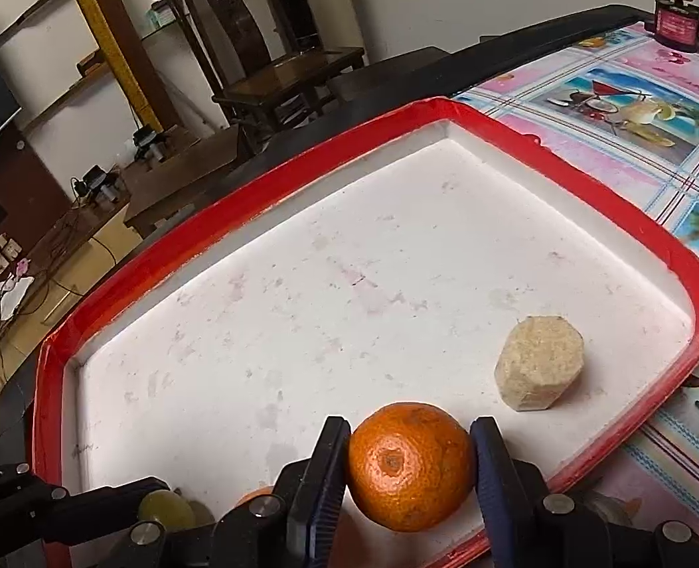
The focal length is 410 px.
(1) Let me know the depth of the beige chunk located at <540, 362>.
1: 11.1 cm
2: 5.3 cm
Solution: 1
(2) In this picture, how far from the camera is the spot at pixel <351, 552>?
1: 21.1 cm
2: 11.6 cm
Solution: 2
(3) What's the range from the camera to the orange located at <409, 467>?
1: 16.1 cm
2: 9.4 cm
Solution: 2
(4) delta depth the spot at pixel <103, 448> vs the spot at pixel <265, 560>?
1: 7.4 cm
2: 11.2 cm
3: 25.8 cm
4: 17.0 cm
Solution: 2
(5) the depth at the spot at pixel <107, 117>?
1: 70.2 cm
2: 152.2 cm
3: 32.4 cm
Solution: 2
